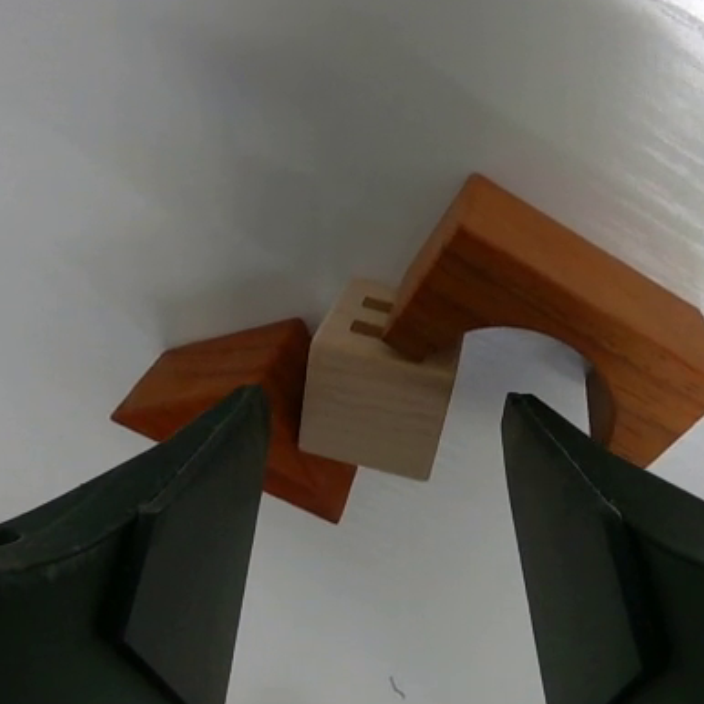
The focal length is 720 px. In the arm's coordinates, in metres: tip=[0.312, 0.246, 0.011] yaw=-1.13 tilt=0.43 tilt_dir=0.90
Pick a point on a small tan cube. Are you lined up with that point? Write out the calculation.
Small tan cube: pixel (372, 403)
Going straight down, the gripper lands at: (379, 406)
Gap right in the picture ≈ -0.001 m
Gap up in the picture ≈ 0.003 m
Picture right, in the arm's axes = (cos(yaw), sin(yaw)) = (cos(-1.13), sin(-1.13)) = (0.427, -0.904)
Picture up, in the arm's axes = (-sin(yaw), cos(yaw)) = (0.904, 0.427)
Move = gap right × picture right + gap up × picture up = -0.001 × (0.427, -0.904) + 0.003 × (0.904, 0.427) = (0.002, 0.002) m
New position = tip + move = (0.312, 0.246) + (0.002, 0.002) = (0.314, 0.248) m
Length of the move = √(0.002² + 0.002²) = 0.003 m
Lined up (within 0.02 m)? 0.003 < 0.02, so yes
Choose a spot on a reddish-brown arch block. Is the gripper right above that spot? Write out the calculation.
Reddish-brown arch block: pixel (498, 265)
Going straight down, the gripper lands at: (379, 406)
Gap right in the picture ≈ 0.022 m
Gap up in the picture ≈ 0.035 m
Picture right, in the arm's axes = (cos(yaw), sin(yaw)) = (cos(-1.13), sin(-1.13)) = (0.427, -0.904)
Picture up, in the arm's axes = (-sin(yaw), cos(yaw)) = (0.904, 0.427)
Move = gap right × picture right + gap up × picture up = 0.022 × (0.427, -0.904) + 0.035 × (0.904, 0.427) = (0.041, -0.005) m
New position = tip + move = (0.312, 0.246) + (0.041, -0.005) = (0.353, 0.241) m
Length of the move = √(0.041² + (-0.005)²) = 0.041 m
Lined up (within 0.02 m)? 0.041 ≥ 0.02, so no
